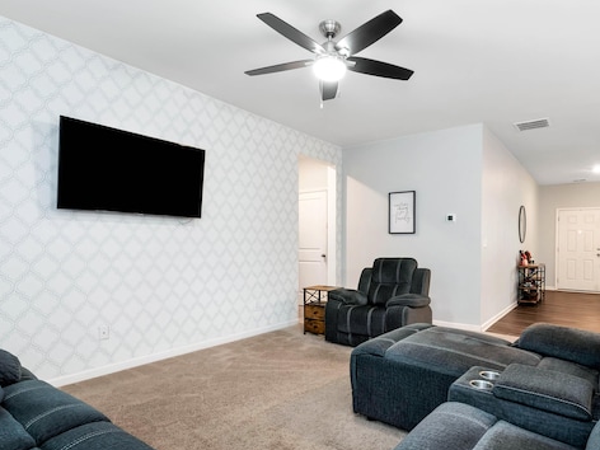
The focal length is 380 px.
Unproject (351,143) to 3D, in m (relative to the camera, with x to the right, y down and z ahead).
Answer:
(0.81, -1.25, 5.84)

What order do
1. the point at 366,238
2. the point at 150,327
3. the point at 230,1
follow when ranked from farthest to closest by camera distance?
1. the point at 366,238
2. the point at 150,327
3. the point at 230,1

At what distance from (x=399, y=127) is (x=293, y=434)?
400cm

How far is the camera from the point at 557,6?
236 cm

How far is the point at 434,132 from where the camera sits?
16.7ft

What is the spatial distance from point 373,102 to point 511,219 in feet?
12.5

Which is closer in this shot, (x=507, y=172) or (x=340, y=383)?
(x=340, y=383)

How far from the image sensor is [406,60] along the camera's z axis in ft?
10.4

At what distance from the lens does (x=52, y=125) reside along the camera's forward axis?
10.3 feet

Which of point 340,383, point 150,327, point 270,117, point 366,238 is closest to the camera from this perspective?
point 340,383

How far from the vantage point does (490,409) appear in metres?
1.47

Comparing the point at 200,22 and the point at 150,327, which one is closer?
the point at 200,22

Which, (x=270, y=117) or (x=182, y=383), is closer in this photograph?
(x=182, y=383)

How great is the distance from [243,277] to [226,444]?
2479mm

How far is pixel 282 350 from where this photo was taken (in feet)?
13.0

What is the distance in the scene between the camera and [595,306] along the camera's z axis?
6270 mm

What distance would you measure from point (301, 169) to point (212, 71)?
3500mm

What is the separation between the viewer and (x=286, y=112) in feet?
15.0

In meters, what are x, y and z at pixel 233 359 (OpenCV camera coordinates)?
(-0.63, 1.29, 3.69)

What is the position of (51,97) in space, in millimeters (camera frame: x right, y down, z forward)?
(-1879, -970, 3156)

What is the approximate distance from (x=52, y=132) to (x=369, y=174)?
13.0ft

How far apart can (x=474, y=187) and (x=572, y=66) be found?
1.82m

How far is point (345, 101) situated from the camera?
4.13 metres
